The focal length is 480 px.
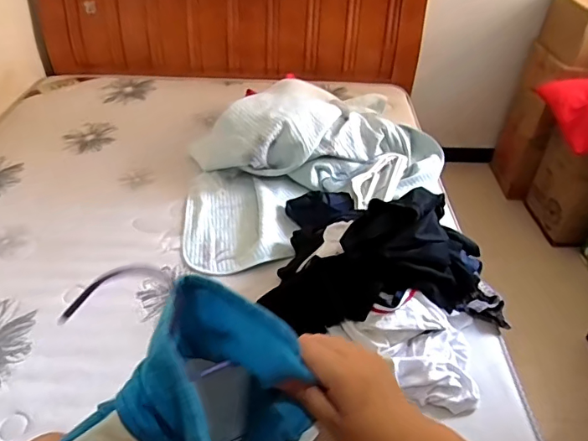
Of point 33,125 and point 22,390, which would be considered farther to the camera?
point 33,125

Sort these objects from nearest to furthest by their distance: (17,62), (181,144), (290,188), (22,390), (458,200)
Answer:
(22,390) → (290,188) → (181,144) → (17,62) → (458,200)

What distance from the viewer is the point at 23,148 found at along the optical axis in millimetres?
1764

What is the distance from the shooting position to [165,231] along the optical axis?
1.475 meters

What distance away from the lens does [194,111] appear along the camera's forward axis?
2081 millimetres

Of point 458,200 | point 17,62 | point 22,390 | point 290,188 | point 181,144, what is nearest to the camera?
point 22,390

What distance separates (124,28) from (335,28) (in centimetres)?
93.8

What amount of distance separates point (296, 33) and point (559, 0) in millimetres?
1136

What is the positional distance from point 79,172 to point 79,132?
0.250 m

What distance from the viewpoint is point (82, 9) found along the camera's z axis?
2.073 m

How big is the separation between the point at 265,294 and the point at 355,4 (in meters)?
1.433

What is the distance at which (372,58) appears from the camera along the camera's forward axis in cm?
222.3

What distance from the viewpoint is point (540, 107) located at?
2076 mm

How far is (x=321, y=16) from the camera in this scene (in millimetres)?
2119

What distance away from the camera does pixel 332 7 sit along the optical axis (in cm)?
209.6

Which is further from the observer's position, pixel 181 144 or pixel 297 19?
pixel 297 19

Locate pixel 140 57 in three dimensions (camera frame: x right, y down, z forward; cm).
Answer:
(-70.3, -74.5, 219.0)

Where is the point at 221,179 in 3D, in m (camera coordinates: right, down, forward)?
(-0.248, -0.139, 1.636)

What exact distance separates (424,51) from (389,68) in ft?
1.843

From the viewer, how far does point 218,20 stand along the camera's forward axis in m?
2.094

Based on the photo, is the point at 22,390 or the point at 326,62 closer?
the point at 22,390

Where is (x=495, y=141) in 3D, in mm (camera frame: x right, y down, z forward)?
(1017, -400, 2418)

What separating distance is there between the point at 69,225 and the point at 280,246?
669 mm
